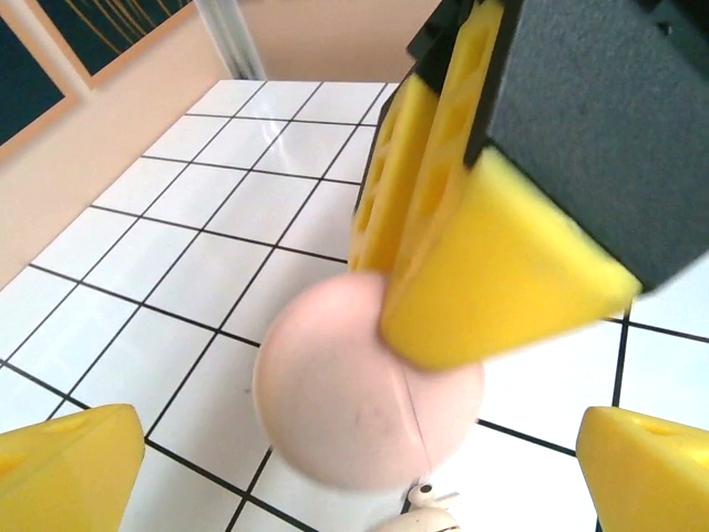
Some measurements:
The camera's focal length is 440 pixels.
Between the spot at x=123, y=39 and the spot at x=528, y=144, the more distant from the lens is the spot at x=123, y=39.
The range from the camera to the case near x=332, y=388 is 8.4 centimeters.
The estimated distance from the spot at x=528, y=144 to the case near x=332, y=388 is 5.4 centimeters.
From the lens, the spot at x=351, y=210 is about 43.7 centimeters away.
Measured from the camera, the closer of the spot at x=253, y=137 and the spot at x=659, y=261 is the spot at x=659, y=261.
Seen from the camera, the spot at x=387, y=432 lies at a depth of 8.6 centimeters.
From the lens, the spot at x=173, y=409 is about 34.2 centimeters away.
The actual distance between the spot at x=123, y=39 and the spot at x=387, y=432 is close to 64.9 centimeters.
